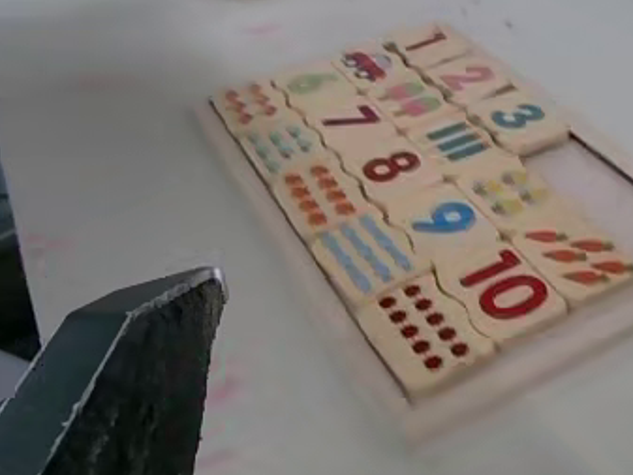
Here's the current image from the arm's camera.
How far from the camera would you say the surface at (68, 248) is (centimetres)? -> 27.1 centimeters
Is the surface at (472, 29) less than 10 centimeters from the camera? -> no
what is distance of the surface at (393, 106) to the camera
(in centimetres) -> 30.1 centimeters
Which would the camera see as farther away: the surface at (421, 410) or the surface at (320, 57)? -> the surface at (320, 57)
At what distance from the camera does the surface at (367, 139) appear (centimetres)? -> 28.6 centimeters
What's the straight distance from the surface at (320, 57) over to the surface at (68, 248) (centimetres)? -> 15.0 centimeters
